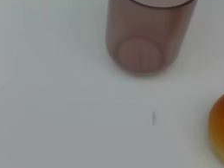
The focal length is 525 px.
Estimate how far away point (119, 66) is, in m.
0.46
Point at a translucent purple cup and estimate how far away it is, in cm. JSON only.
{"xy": [154, 8], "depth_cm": 37.9}
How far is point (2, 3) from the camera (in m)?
0.51
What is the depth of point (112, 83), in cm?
45.3
